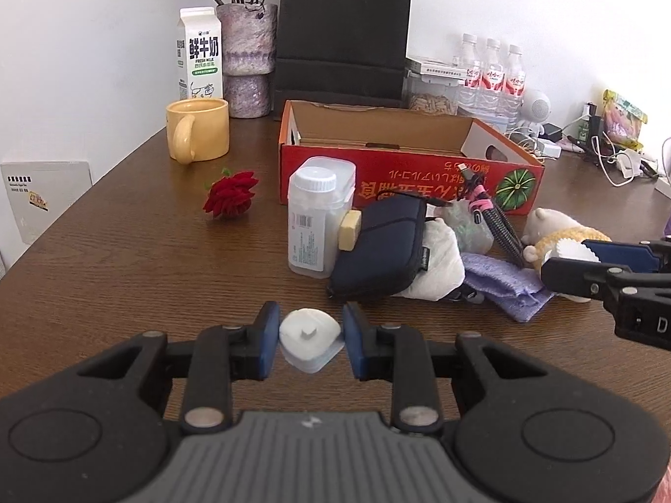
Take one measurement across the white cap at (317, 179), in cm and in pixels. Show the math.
Actual size: about 3.0 cm
Edge pixels: (294, 179), (336, 179)
Size in pixels = 336 - 294 = 42 px
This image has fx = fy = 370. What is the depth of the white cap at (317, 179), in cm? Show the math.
Depth = focal length * actual size / size in pixels = 370 * 3.0 / 42 = 26.4 cm
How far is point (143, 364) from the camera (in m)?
0.07
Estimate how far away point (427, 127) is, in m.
0.59
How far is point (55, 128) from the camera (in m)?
0.85
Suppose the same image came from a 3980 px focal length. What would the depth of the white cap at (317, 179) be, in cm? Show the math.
Depth = focal length * actual size / size in pixels = 3980 * 3.0 / 42 = 284.3 cm
